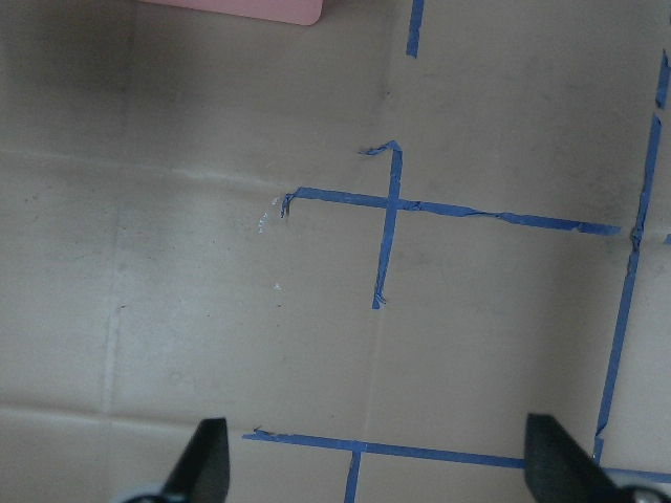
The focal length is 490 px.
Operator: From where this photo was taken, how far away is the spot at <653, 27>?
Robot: roughly 44.7 cm
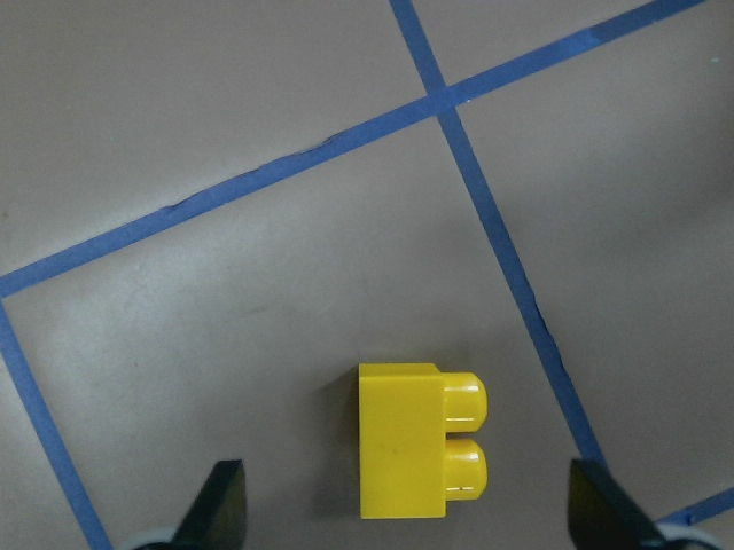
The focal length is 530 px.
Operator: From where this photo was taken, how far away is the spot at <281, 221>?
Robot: roughly 25.8 cm
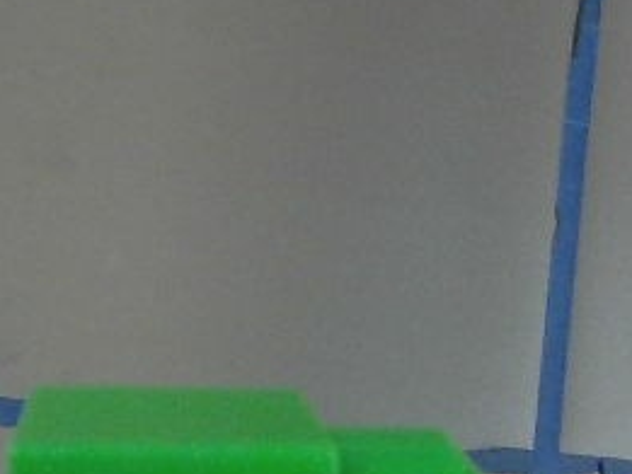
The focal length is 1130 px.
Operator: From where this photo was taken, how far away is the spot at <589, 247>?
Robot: roughly 43.3 cm
